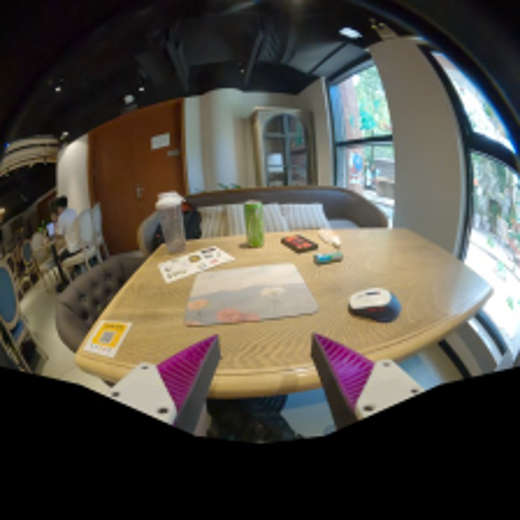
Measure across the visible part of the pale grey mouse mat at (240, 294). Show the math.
Actual size ≈ 26.0 cm
Edges: (189, 300), (306, 288)
Size in the image = √((306 − 189)² + (300 − 288)²) = 118 px
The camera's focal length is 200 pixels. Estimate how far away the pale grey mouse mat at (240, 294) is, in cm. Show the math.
Depth = focal length × actual size ÷ size in the image = 200 × 26.0 ÷ 118 = 44.1 cm
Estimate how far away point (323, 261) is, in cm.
53.4
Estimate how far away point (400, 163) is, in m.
1.16
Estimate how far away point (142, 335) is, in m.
0.32
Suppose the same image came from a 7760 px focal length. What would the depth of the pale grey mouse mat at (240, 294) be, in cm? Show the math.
Depth = focal length × actual size ÷ size in the image = 7760 × 26.0 ÷ 118 = 1709.8 cm
